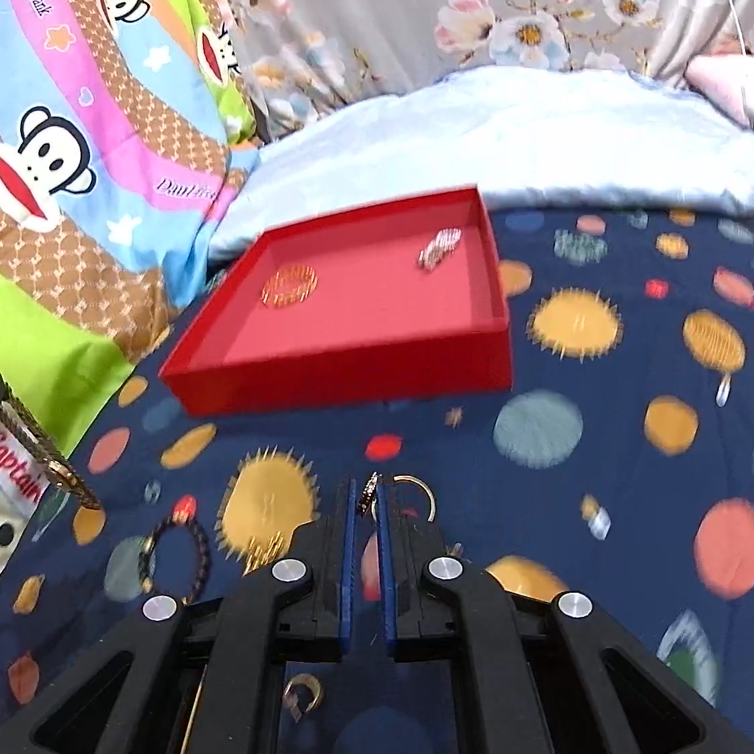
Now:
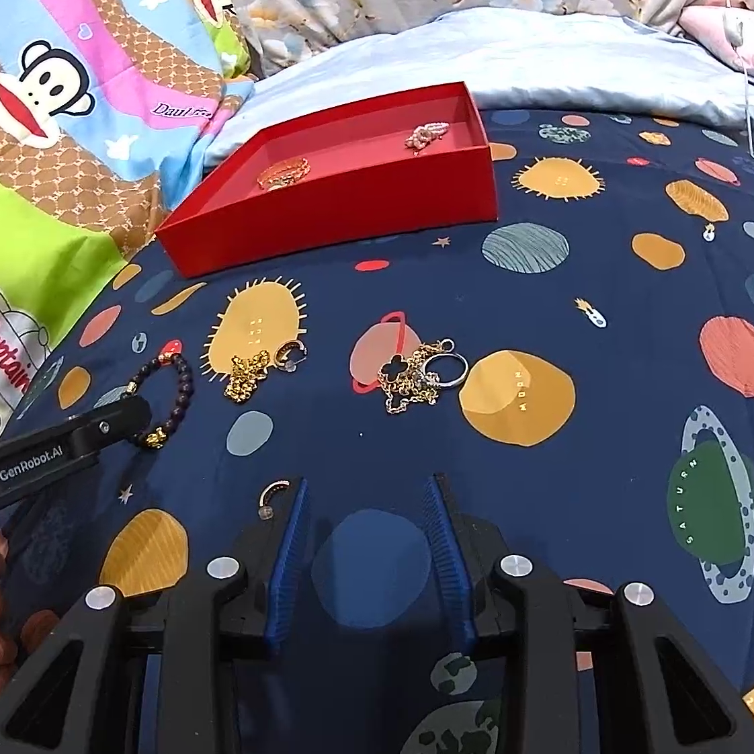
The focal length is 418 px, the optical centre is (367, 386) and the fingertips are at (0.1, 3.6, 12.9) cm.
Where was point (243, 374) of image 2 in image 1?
[260, 560]
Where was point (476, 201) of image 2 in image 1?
[490, 374]
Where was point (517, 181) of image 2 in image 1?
[532, 327]
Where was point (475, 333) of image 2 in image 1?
[484, 537]
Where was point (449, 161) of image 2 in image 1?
[463, 340]
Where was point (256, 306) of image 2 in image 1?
[268, 482]
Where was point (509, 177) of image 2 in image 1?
[525, 320]
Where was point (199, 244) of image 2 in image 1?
[207, 389]
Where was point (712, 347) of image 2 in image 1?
[707, 544]
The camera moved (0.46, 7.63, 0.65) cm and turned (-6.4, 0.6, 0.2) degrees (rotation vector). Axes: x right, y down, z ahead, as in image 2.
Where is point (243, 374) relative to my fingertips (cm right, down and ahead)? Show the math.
Match in image 1: (260, 560)
Lens distortion: too large to triangulate
Depth ≈ 20.9 cm
Right of the camera ≈ -6.4 cm
Down from the camera ≈ -0.6 cm
Offset = (right, down, depth) - fingertips = (-6.4, -0.6, 20.9) - (0.1, 3.6, 12.9) = (-6.5, -4.2, 8.0) cm
Between the fingers? no
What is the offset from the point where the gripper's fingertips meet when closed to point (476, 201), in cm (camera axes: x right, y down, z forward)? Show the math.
Match in image 1: (490, 374)
Lens distortion: too large to triangulate
Depth ≈ 22.5 cm
Right of the camera ≈ 6.5 cm
Down from the camera ≈ -11.0 cm
Offset = (right, down, depth) - fingertips = (6.5, -11.0, 22.5) - (0.1, 3.6, 12.9) = (6.4, -14.6, 9.6) cm
Between the fingers? no
